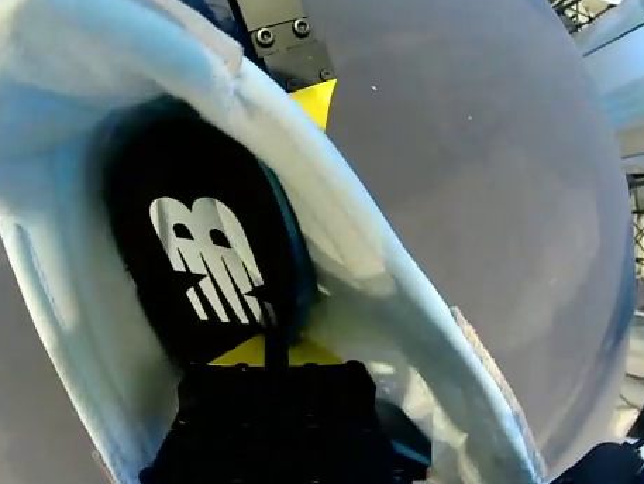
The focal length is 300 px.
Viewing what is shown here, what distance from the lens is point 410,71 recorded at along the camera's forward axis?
0.143 metres

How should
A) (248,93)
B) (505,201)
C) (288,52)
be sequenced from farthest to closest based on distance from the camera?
(505,201) > (288,52) > (248,93)

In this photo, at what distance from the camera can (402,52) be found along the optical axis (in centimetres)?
14.2

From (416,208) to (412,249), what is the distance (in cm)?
2.1

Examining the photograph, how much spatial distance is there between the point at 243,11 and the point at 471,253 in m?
0.158

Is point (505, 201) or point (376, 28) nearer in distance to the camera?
point (376, 28)

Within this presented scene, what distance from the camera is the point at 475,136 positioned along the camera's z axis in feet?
0.502

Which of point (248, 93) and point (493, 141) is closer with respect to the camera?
point (248, 93)

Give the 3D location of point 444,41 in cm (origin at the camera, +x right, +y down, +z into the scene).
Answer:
(8.4, -12.4, 14.8)

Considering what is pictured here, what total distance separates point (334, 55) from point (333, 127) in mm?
42

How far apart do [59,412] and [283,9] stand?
0.823 ft

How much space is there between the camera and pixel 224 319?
0.380 ft

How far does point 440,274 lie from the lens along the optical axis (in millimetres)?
152

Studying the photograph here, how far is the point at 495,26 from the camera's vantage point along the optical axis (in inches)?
6.17

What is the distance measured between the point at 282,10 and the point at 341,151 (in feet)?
0.251

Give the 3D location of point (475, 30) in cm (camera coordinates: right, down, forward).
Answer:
(11.8, -14.5, 15.3)

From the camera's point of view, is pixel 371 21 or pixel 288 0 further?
pixel 371 21

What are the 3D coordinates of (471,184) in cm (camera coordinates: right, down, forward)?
(8.6, -3.1, 15.3)

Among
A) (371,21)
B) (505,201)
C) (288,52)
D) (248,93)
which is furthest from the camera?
(505,201)

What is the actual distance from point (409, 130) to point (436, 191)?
0.113ft

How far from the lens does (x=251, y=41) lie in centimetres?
7.0

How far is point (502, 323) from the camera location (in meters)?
0.164

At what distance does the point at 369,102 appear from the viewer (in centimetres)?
14.0
